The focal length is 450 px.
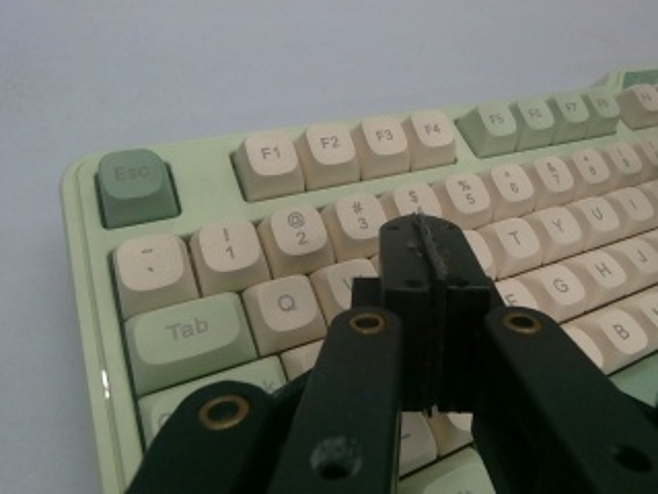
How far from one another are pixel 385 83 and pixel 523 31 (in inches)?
5.03

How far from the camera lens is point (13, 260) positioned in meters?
0.147

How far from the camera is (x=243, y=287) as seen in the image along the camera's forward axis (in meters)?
0.118

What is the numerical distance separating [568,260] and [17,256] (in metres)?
0.175

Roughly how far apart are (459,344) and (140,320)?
72 mm

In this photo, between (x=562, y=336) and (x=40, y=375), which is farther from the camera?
(x=40, y=375)

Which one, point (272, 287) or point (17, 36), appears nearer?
point (272, 287)

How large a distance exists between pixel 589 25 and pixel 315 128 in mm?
281

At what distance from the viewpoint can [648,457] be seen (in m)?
0.044

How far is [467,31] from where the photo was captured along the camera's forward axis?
27.1 cm

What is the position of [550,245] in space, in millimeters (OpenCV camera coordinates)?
(72, 0, 138)

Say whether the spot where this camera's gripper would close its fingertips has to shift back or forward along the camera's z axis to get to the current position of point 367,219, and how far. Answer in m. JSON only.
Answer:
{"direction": "forward", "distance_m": 0.019}

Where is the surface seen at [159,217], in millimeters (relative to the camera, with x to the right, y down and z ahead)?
(-46, -8, 127)

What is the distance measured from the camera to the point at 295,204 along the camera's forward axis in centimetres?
13.6

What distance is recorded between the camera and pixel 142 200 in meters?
0.122

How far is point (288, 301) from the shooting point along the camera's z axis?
0.376ft

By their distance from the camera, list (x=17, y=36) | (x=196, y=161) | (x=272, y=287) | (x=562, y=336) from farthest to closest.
(x=17, y=36)
(x=196, y=161)
(x=272, y=287)
(x=562, y=336)

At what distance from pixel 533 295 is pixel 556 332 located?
0.211ft

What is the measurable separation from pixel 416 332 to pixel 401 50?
0.702 ft

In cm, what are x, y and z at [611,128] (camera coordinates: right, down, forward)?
(12.0, -5.0, 17.8)

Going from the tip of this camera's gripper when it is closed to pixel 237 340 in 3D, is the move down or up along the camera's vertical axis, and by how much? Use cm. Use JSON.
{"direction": "down", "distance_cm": 2.0}

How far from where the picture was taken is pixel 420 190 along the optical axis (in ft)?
0.449

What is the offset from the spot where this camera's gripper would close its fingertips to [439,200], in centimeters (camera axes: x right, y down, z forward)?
(1.5, -1.7, 3.1)

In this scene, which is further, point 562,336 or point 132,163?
point 132,163

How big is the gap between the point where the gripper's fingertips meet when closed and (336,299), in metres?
0.022

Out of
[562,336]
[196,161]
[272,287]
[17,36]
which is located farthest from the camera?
[17,36]

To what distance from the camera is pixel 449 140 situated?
0.150m
